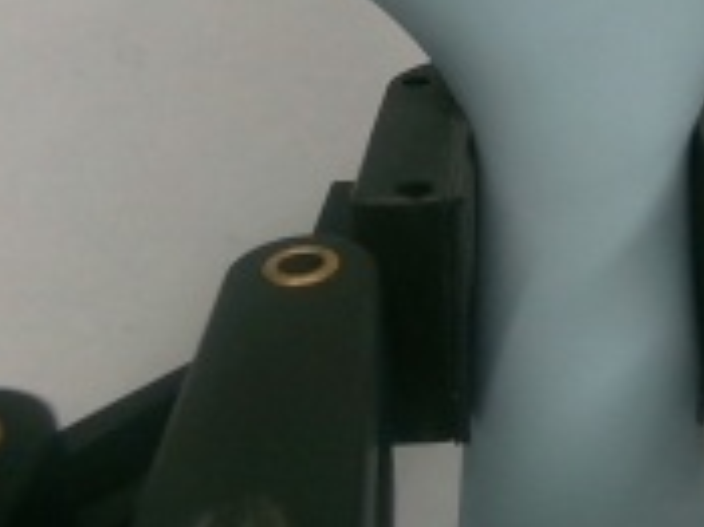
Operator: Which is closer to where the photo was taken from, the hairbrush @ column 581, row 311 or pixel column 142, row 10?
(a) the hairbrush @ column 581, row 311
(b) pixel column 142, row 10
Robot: a
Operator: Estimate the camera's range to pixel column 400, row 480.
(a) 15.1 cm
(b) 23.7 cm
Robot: a
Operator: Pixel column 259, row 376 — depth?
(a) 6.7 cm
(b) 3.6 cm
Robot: a
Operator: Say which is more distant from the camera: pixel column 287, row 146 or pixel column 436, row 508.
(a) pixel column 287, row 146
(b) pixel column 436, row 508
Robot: a
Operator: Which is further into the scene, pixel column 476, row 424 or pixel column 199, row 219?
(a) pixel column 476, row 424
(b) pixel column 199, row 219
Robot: b
